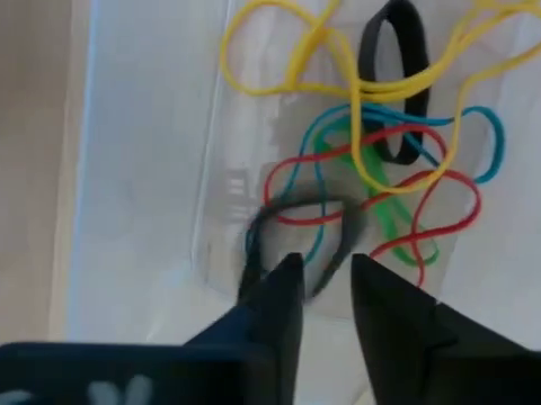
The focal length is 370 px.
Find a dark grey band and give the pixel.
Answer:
[295, 219]

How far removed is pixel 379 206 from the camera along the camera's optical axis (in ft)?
0.529

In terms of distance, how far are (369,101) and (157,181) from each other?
0.099 metres

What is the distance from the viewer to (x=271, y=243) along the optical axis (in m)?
0.169

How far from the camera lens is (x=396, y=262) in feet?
0.545

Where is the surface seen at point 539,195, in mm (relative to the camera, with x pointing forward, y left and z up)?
(157, -119, 3)

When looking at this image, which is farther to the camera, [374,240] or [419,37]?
[374,240]

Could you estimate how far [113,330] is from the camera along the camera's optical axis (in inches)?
7.24

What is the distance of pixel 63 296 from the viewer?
0.599 feet

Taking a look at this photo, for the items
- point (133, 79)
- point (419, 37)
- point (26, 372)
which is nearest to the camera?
point (26, 372)

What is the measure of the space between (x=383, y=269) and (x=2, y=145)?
17.7 cm

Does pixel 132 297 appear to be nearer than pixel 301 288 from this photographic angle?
No

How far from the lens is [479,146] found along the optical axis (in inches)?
6.09

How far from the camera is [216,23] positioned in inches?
6.06

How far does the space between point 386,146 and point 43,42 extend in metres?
0.152

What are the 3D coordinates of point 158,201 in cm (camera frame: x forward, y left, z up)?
(17.0, 5.2, 0.0)

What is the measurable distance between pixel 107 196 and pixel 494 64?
17.9 cm

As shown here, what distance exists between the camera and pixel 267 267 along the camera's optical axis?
17.1 cm
